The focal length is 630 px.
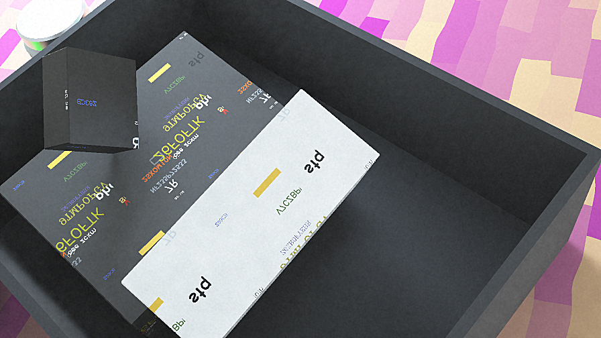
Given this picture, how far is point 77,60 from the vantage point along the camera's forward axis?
17.32 inches

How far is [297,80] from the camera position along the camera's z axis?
1.958 feet

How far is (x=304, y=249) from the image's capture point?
0.510m

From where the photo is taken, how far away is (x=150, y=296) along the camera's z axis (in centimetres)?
35.7

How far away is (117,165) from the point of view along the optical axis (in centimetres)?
48.9

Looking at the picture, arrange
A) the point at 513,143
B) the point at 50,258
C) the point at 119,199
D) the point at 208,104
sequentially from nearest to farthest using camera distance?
the point at 513,143 < the point at 119,199 < the point at 208,104 < the point at 50,258

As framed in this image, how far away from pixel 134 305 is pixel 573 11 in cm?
48.3

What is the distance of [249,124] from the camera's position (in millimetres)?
503

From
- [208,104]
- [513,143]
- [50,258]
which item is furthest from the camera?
[50,258]

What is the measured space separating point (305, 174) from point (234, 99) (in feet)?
0.510

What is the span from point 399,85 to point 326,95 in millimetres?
111

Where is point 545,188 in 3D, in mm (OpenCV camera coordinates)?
(172, 14, 440)

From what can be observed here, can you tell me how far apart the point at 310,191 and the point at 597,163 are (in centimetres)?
17.7

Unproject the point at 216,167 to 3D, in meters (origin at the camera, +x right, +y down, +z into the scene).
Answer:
(-0.065, -0.001, 0.487)

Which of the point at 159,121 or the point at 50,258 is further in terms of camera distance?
the point at 50,258

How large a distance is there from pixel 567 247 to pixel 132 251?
327 millimetres

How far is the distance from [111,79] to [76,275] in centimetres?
17.9

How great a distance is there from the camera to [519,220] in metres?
0.492

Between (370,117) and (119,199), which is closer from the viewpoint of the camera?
(119,199)

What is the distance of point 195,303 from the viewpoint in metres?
0.358

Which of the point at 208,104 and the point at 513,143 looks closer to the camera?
the point at 513,143

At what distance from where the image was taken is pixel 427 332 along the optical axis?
17.98 inches

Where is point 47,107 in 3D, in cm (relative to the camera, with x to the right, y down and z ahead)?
(-18.1, -4.4, 44.8)
